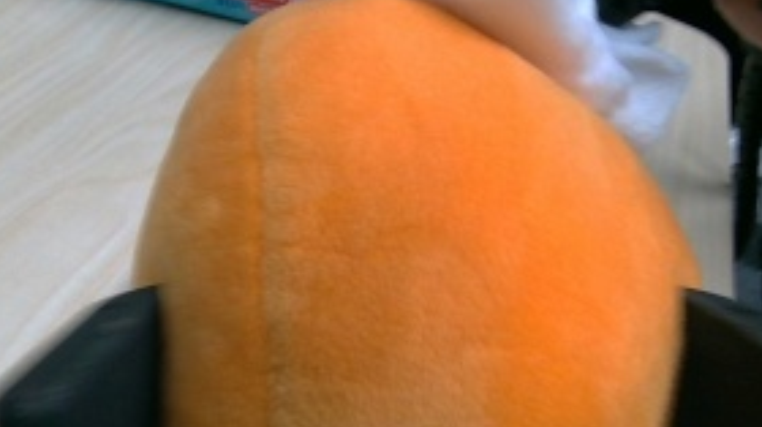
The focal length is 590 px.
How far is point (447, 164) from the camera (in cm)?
7.3
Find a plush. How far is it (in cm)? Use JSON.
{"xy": [415, 257], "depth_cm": 7.0}
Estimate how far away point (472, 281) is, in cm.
7.0
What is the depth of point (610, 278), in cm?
7.8
